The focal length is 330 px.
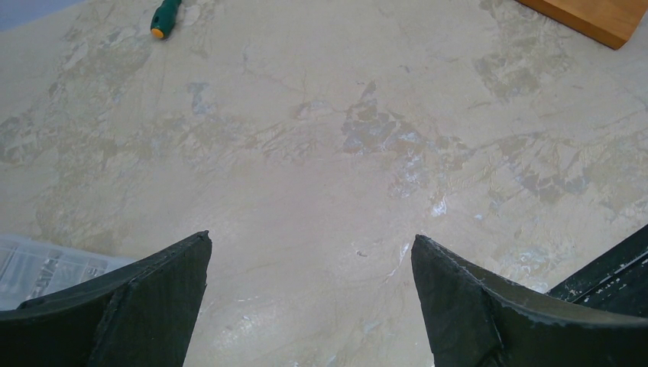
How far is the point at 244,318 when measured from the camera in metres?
0.363

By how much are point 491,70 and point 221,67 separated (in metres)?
0.390

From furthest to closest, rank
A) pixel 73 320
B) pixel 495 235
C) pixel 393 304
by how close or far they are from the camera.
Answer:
pixel 495 235
pixel 393 304
pixel 73 320

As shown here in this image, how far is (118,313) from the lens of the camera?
8.0 cm

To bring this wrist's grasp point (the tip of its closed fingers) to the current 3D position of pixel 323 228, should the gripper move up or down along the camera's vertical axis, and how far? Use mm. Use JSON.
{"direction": "down", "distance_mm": 26}

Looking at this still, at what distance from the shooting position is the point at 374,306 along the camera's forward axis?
36.5 cm

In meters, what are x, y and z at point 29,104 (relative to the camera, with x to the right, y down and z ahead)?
(-0.422, -0.115, 0.457)

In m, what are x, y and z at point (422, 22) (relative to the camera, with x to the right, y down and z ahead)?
(0.143, -0.249, 0.497)

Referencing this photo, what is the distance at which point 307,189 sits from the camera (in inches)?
16.17

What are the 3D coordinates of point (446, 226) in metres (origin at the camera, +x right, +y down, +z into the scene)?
(0.141, 0.048, 0.394)

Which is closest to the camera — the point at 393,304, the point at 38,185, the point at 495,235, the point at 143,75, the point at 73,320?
the point at 73,320

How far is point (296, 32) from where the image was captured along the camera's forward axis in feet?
1.620

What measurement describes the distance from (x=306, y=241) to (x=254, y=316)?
10.1 cm

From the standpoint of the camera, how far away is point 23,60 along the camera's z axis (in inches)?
18.97

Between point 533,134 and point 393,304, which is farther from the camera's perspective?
point 533,134

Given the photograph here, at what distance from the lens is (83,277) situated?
1.116 ft

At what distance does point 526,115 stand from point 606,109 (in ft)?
0.366

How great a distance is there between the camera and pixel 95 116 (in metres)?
0.450

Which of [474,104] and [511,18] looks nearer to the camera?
[474,104]

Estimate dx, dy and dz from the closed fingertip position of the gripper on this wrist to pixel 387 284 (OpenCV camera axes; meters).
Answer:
(0.074, 0.087, 0.225)

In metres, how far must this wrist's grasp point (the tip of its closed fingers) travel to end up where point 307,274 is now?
0.243

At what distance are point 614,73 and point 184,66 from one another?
61.9 cm

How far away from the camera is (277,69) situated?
47.2cm

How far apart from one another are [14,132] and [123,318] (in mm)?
533

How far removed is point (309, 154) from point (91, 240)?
0.284 meters

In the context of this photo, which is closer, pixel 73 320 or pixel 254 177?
pixel 73 320

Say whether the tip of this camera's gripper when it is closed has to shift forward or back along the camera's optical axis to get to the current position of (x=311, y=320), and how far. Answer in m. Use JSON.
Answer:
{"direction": "forward", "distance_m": 0.213}
